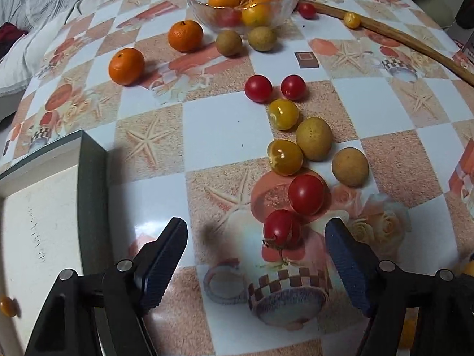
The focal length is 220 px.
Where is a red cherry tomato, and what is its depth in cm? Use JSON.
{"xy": [292, 86], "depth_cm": 16.4}
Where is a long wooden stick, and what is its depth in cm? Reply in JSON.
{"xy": [370, 24], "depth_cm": 22.3}
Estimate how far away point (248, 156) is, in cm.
15.6
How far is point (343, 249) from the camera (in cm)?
8.9
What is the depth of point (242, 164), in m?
0.153
